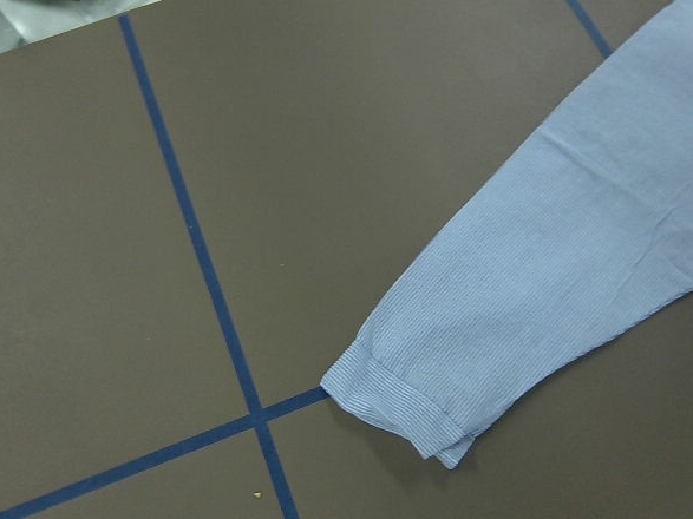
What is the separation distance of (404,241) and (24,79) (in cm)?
37.4

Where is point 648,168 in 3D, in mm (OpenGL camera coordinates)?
(244, 74, -440)

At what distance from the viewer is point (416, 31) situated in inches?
19.35

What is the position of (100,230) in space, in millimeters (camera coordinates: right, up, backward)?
(-201, 24, -453)

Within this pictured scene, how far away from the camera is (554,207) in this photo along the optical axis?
1.425 feet

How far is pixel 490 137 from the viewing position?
1.500 ft

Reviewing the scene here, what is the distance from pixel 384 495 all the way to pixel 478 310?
0.149 metres

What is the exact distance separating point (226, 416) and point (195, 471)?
0.043m

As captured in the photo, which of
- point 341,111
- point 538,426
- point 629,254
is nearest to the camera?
point 538,426

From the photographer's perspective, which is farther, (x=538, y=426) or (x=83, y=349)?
(x=83, y=349)

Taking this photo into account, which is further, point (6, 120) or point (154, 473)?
point (6, 120)

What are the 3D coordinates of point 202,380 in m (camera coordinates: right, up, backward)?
(-0.108, -0.091, -0.412)

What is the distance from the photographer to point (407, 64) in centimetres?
48.2

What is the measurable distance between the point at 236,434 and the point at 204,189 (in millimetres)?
198

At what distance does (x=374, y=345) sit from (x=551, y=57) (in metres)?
0.295

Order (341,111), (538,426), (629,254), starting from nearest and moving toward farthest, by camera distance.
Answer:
(538,426)
(629,254)
(341,111)

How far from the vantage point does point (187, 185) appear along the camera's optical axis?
0.460 m

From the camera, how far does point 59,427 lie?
1.338 ft

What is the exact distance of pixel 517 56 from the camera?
18.83 inches

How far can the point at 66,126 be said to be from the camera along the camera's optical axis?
0.484m

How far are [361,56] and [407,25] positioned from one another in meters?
0.052

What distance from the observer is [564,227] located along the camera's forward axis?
0.429 m
